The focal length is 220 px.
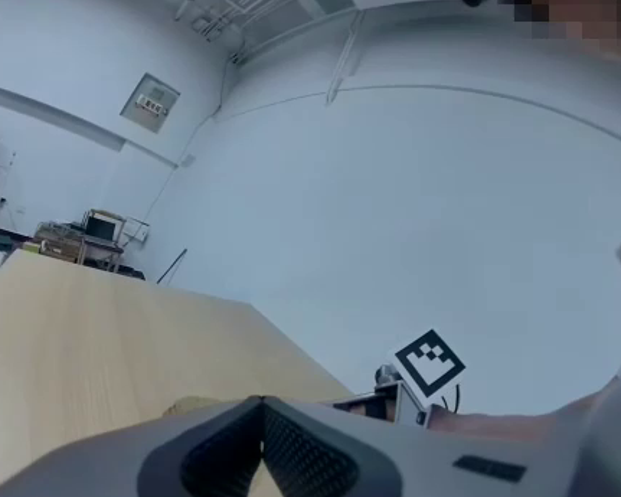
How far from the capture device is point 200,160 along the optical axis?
2.152 metres

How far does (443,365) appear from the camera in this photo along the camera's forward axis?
18.0 centimetres

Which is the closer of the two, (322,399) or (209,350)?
(209,350)

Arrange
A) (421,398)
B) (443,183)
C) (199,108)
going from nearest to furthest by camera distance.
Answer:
(421,398) < (443,183) < (199,108)

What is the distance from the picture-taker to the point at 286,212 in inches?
47.59

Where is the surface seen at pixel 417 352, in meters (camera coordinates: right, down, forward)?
(0.109, 0.097, 0.197)

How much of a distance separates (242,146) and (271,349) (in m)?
1.664

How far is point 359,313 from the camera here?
0.828m

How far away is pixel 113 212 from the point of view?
1879mm

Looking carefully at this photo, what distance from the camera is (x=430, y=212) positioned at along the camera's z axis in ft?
2.700

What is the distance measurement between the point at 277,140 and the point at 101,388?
1634 millimetres

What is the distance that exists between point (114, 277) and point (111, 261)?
2.006 metres

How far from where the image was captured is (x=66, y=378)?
15.8 centimetres

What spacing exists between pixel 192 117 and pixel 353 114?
2.184 metres

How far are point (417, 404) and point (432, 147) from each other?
102.0cm

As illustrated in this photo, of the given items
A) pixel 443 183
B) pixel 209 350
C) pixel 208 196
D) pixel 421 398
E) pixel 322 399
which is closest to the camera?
pixel 421 398

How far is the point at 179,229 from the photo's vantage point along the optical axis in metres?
1.900

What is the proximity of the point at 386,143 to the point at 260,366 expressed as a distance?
108.3 centimetres

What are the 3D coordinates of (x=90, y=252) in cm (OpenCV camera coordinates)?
(-238.6, -6.8, 165.1)

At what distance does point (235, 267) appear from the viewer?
128.6 centimetres

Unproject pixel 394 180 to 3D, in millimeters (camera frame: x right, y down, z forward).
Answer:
(359, -291, 945)

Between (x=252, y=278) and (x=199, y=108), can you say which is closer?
(x=252, y=278)

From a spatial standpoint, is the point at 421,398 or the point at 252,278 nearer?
the point at 421,398
